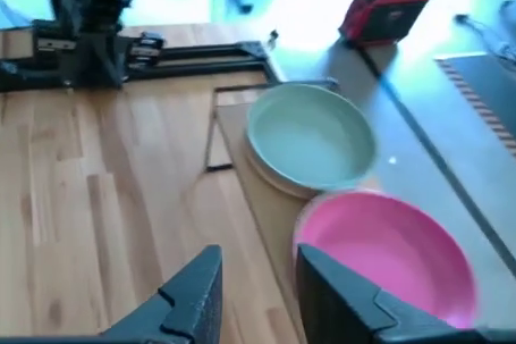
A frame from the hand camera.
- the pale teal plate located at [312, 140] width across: 18.4 cm.
